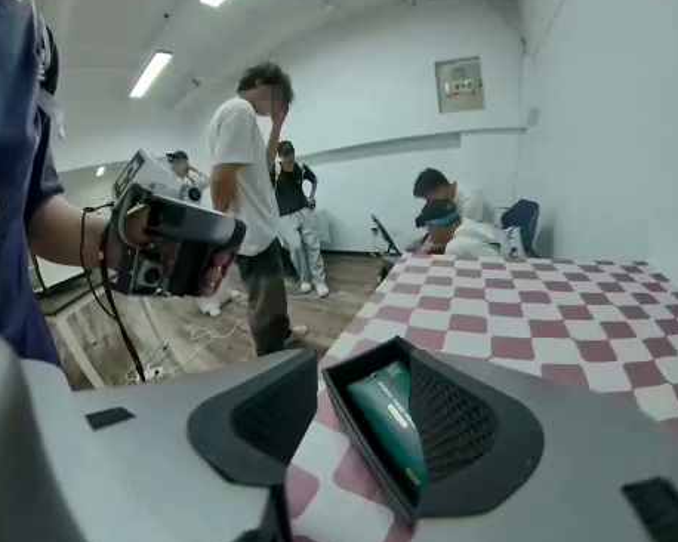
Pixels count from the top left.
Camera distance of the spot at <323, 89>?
The depth is 2167mm.
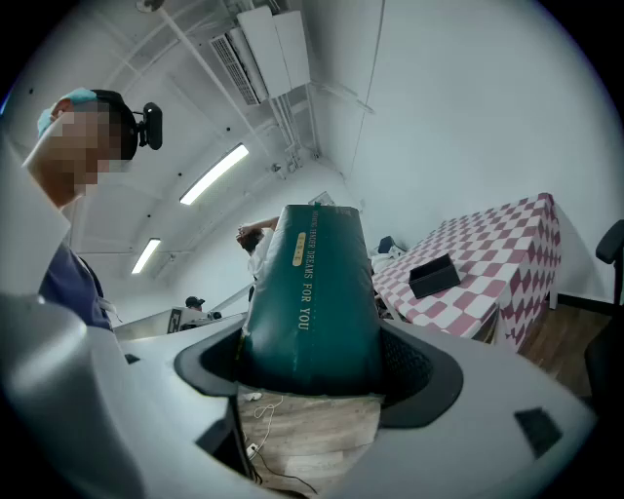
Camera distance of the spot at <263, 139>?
The depth is 2019mm.
